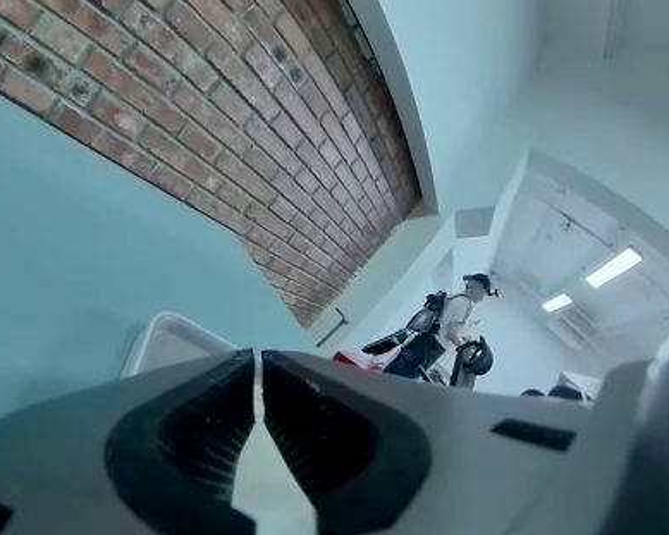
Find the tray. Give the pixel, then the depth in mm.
(171, 339), 204 mm
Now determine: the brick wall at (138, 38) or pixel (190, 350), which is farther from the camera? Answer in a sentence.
The brick wall at (138, 38) is further.
